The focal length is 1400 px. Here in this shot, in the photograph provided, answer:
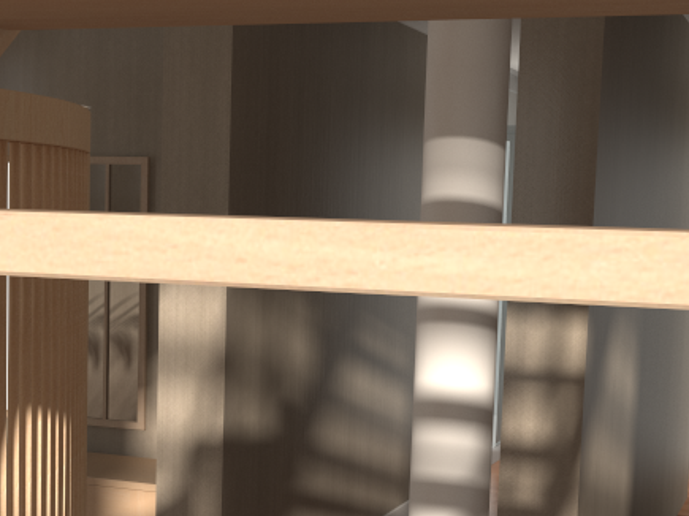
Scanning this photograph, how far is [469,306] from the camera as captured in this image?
3.41 meters

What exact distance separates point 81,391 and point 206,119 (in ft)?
10.1

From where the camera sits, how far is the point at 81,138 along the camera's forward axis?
1.63m

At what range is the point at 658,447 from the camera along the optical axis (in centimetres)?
630

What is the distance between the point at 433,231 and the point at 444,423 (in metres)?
2.87

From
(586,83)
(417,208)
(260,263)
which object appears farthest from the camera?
(417,208)

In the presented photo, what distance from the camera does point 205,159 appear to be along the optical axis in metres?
4.70

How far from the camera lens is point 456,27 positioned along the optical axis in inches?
133

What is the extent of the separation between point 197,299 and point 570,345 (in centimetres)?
126

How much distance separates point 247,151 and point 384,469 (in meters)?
2.19

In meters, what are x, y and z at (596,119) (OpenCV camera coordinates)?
(0.75, -0.41, 4.28)

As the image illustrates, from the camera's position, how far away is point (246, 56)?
4.78 meters

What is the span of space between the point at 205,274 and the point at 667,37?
5.34m

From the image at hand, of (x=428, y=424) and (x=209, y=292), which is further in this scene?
(x=209, y=292)

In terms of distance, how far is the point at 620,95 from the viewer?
183 inches

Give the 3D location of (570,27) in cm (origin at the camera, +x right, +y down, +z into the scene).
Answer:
(67, -68, 430)

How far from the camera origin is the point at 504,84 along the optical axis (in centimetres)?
343

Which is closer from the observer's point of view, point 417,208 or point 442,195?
point 442,195

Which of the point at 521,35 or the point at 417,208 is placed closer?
the point at 521,35

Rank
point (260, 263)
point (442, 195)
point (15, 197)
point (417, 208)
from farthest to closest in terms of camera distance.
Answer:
point (417, 208) > point (442, 195) > point (15, 197) > point (260, 263)

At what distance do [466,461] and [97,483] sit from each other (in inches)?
95.2

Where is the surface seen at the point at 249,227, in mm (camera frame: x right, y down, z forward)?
(-41, -13, 612)

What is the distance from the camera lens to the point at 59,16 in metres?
1.04
